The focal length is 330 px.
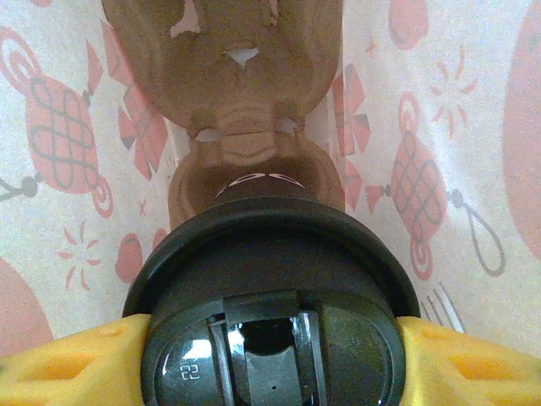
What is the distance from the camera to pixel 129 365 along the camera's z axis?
0.256 ft

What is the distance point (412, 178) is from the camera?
0.121 meters

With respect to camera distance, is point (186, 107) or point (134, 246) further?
point (186, 107)

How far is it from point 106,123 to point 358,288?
11.4cm

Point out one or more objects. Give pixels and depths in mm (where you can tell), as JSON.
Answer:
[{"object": "takeout coffee", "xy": [269, 280], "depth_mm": 77}, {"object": "brown moulded-pulp carrier", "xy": [246, 101]}]

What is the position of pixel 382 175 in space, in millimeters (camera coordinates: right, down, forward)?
(50, -13, 148)

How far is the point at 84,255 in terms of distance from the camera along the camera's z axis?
108mm

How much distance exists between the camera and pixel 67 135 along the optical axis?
10.5 centimetres

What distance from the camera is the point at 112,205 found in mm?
130

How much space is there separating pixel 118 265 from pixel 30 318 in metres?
0.047

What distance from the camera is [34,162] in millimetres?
89

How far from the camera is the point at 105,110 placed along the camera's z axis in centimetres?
13.2

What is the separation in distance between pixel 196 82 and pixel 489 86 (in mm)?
152

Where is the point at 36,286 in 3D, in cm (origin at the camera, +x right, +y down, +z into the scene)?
(-6.0, 2.1, 8.5)

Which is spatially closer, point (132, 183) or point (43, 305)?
point (43, 305)

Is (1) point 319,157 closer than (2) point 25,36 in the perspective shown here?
No

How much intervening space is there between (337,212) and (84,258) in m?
0.082

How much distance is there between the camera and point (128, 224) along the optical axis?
0.464ft
